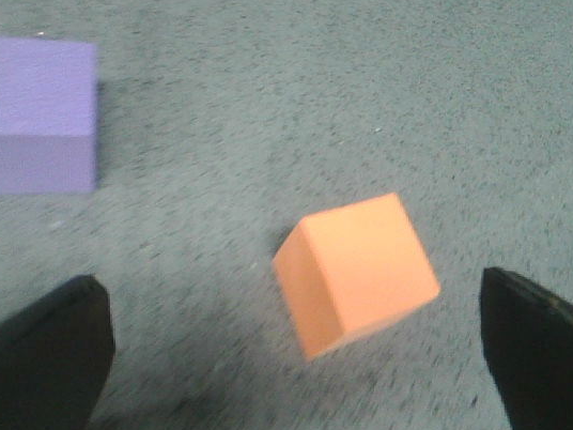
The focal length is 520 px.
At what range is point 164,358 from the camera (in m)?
0.277

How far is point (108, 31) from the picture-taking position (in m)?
0.361

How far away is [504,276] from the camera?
94 millimetres

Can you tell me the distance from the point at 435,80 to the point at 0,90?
0.322 meters

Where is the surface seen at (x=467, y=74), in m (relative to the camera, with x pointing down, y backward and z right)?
(-0.121, -0.447, 0.157)

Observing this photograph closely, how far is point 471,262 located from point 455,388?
0.284 ft

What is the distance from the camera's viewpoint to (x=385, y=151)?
15.07 inches

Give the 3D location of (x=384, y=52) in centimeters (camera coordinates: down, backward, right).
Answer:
(-13.5, -43.0, 8.2)

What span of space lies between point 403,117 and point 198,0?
0.182m

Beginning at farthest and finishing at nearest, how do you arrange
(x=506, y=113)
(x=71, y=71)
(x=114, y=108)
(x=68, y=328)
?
(x=506, y=113) > (x=114, y=108) > (x=71, y=71) > (x=68, y=328)

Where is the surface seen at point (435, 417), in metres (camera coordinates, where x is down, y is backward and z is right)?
(0.114, -0.304, 0.084)

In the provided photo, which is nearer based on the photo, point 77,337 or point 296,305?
point 77,337

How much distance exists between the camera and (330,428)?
28.6 centimetres

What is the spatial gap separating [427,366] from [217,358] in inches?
4.91

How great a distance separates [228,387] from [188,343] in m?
0.031

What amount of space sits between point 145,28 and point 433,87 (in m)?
0.230

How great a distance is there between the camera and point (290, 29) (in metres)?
0.413

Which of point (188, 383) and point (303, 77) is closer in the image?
point (188, 383)

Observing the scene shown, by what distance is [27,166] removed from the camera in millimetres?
271

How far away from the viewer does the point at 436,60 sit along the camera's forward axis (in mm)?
444

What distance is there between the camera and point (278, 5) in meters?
0.421

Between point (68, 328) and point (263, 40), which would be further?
point (263, 40)

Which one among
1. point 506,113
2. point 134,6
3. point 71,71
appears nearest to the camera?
point 71,71
